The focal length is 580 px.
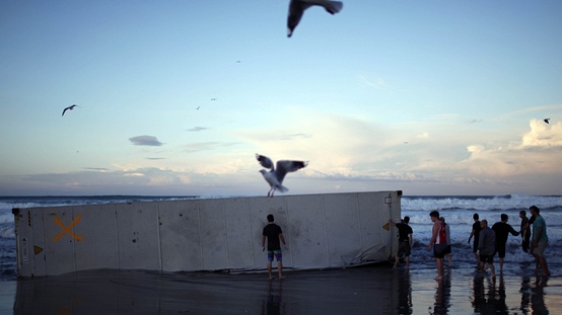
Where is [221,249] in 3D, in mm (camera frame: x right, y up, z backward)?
(-1680, -2616, -16528)

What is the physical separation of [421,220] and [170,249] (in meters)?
20.9

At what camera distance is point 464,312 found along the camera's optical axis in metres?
10.4

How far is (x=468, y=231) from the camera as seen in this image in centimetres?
2841

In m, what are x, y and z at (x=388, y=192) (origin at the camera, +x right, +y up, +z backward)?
(3.18, -1.05, -17.19)

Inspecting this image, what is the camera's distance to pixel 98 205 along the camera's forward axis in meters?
16.3

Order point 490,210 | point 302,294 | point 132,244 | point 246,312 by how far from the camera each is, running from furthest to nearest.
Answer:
1. point 490,210
2. point 132,244
3. point 302,294
4. point 246,312

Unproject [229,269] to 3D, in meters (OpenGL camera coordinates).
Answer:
(-1.44, -3.16, -16.39)

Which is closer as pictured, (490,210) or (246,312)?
(246,312)

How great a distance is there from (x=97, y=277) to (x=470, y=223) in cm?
2404

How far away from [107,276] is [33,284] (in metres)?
1.83

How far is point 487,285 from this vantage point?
14.1 metres

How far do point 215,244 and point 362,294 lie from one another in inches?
213

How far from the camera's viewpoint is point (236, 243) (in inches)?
650

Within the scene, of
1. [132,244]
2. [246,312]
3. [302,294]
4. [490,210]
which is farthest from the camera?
[490,210]

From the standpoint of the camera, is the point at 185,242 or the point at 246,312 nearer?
the point at 246,312

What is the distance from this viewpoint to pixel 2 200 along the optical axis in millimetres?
65927

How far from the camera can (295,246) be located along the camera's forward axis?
1675 cm

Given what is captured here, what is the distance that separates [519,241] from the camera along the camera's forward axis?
2341 cm

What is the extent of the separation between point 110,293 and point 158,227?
3791mm

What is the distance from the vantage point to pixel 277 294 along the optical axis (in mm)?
12607

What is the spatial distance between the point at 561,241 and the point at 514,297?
13.2 m

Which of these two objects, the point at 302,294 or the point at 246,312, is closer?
the point at 246,312
